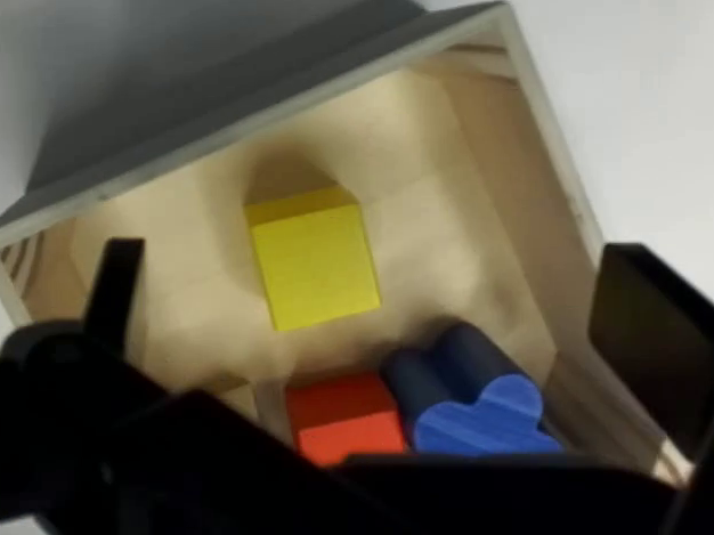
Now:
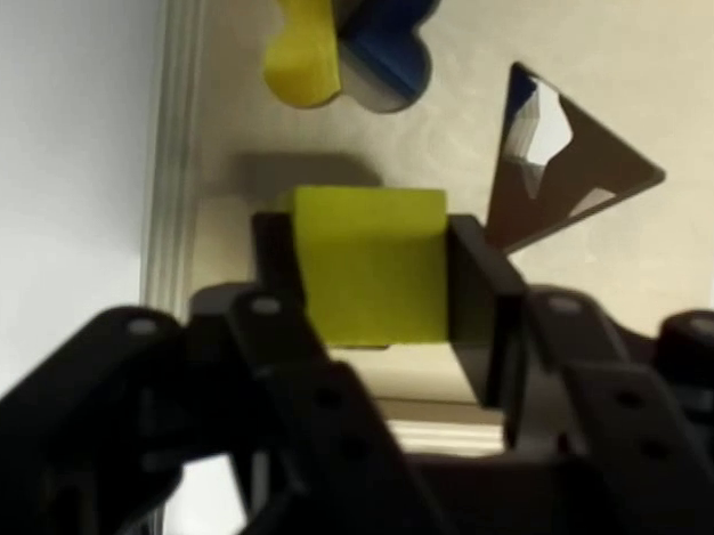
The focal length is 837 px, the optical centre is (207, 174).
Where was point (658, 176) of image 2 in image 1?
out of view
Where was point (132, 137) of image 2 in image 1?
out of view
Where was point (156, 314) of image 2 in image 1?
on the gripper
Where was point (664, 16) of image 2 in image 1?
out of view
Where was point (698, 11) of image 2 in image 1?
out of view
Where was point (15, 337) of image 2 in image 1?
out of view
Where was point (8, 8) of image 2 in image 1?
out of view
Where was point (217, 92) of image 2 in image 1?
out of view
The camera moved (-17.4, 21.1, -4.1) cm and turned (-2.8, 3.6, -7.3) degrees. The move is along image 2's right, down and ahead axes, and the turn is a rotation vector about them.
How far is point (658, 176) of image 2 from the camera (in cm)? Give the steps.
Match in image 1: out of view, so can't triangulate
Estimated depth ≈ 20.0 cm
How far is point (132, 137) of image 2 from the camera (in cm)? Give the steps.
Match in image 1: out of view, so can't triangulate
Estimated depth ≈ 32.1 cm
